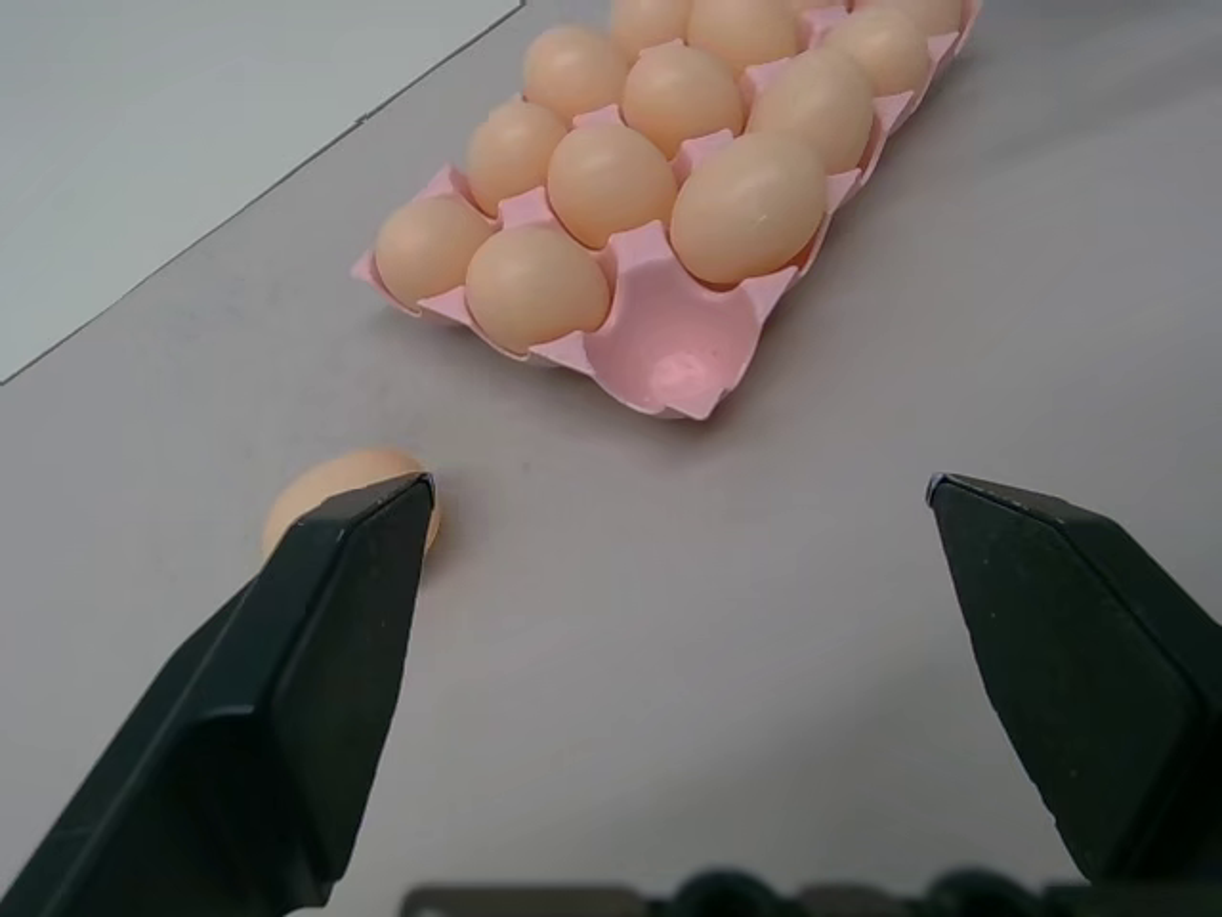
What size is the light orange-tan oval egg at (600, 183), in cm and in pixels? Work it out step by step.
Physical span: about 3.9 cm
Endpoints: (550, 204), (665, 157)
Span in the image = sqrt((665 - 550)^2 + (204 - 157)^2) = 124 px
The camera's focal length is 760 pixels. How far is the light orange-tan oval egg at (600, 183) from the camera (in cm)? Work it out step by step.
Distance from the camera = focal length * physical span / span in the image = 760 * 3.9 / 124 = 23.9 cm
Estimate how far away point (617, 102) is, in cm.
26.6
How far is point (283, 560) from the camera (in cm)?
7.1
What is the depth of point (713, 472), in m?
0.21
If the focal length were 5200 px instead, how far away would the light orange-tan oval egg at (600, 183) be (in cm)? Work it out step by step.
Distance from the camera = focal length * physical span / span in the image = 5200 * 3.9 / 124 = 163.5 cm
